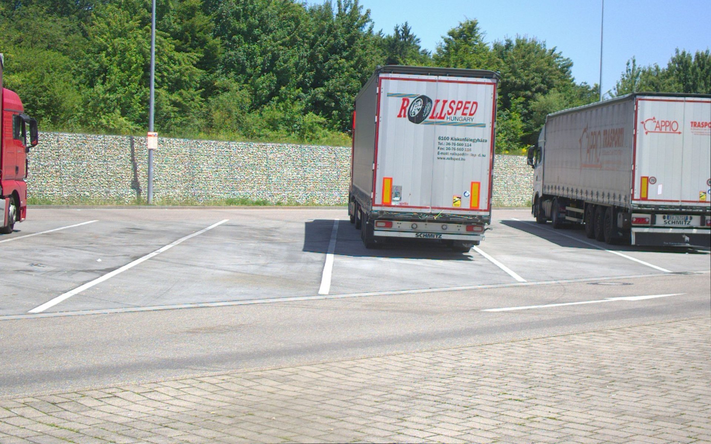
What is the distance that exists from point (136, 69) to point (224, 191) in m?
6.08

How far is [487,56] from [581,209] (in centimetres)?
3001

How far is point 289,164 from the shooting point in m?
53.7

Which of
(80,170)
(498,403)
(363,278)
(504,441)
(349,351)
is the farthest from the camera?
(80,170)

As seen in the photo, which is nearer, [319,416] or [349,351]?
[319,416]

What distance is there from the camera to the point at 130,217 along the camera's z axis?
1510 inches

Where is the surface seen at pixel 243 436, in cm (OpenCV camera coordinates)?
(-63, 125, 728)

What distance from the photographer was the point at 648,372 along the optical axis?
33.0 ft

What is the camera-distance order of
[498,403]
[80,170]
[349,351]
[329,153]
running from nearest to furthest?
[498,403] < [349,351] < [80,170] < [329,153]

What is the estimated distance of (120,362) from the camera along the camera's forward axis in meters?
10.9

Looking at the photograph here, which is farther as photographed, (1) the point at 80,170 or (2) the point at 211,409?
(1) the point at 80,170

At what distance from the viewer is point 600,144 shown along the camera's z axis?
1481 inches

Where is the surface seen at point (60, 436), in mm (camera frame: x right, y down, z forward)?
(-1625, 1211, 7043)

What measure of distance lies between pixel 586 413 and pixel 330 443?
2015mm

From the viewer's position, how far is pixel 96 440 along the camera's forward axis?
6969mm

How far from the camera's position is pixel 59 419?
752 centimetres

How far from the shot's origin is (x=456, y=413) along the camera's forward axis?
320 inches

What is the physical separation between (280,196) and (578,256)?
2502 cm

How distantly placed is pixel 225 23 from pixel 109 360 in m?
46.3

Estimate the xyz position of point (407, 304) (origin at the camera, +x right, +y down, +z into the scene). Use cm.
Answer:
(75, 119, 1738)

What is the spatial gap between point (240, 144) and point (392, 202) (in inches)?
1017

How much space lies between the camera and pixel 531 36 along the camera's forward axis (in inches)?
2887

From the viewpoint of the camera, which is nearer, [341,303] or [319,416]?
[319,416]
